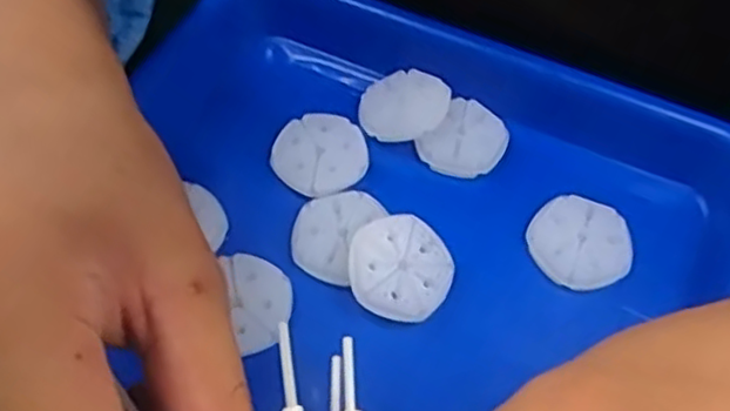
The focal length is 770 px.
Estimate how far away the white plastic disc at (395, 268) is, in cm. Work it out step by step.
Endpoints: (404, 213), (404, 322)
Real span ~ 3.9 cm
Span in pixels = 322 - 213 = 109 px
Depth = focal length * real span / span in pixels = 770 * 3.9 / 109 = 27.6 cm
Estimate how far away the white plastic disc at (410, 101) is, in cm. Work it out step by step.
Endpoints: (358, 106), (449, 106)
Real span ~ 3.8 cm
Span in pixels = 449 - 358 = 91 px
Depth = focal length * real span / span in pixels = 770 * 3.8 / 91 = 32.2 cm
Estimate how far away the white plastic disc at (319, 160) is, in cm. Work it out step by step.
Endpoints: (269, 157), (368, 156)
Real span ~ 4.0 cm
Span in pixels = sqrt((368 - 269)**2 + (157 - 156)**2) = 99 px
Depth = focal length * real span / span in pixels = 770 * 4.0 / 99 = 31.1 cm
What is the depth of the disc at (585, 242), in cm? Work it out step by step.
Endpoints: (526, 242), (632, 243)
Real span ~ 4.0 cm
Span in pixels = sqrt((632 - 526)**2 + (243 - 242)**2) = 106 px
Depth = focal length * real span / span in pixels = 770 * 4.0 / 106 = 29.1 cm
